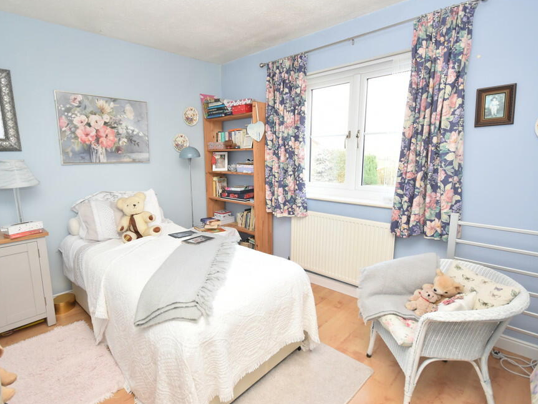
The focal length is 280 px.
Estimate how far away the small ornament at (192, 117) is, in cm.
325.4
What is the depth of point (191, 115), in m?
3.241
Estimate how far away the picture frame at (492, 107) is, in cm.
176.3
